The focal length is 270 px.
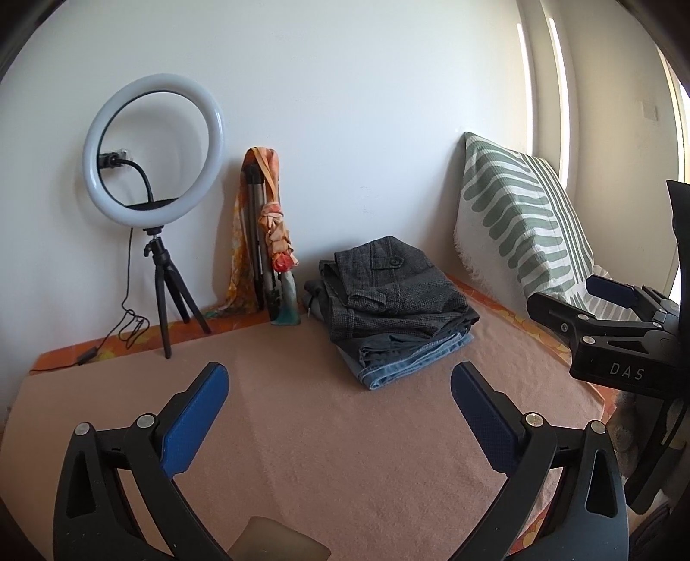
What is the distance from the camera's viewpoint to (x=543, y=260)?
492 mm

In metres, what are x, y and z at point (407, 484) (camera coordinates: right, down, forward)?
(0.074, 0.216, 0.222)

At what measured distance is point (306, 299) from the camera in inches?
20.94

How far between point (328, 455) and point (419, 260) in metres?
0.38

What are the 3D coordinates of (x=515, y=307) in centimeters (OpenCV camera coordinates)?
(43.7, 5.2, 55.2)

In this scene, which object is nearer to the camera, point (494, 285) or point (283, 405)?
point (283, 405)

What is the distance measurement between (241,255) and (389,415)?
0.37 metres

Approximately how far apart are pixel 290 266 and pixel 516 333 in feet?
1.53

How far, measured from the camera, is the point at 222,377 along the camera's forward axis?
0.10 metres

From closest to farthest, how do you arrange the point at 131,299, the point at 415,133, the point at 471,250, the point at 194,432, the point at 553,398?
1. the point at 194,432
2. the point at 553,398
3. the point at 131,299
4. the point at 415,133
5. the point at 471,250

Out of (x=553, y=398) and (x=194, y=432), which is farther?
(x=553, y=398)

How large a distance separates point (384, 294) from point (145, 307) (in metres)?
0.48

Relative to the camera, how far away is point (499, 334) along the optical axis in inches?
17.82

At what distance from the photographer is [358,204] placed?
1.865 ft

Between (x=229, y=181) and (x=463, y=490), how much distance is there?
587mm

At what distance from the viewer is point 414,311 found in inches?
15.29

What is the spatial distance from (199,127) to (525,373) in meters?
0.71

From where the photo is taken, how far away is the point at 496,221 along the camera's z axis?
0.59m

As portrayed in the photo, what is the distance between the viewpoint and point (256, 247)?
47.2 centimetres

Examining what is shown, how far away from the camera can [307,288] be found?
20.90 inches

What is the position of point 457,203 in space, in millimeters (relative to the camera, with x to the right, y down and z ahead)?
(349, -246, 699)

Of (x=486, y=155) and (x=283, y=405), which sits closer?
(x=283, y=405)

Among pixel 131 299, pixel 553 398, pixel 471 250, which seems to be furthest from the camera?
pixel 471 250
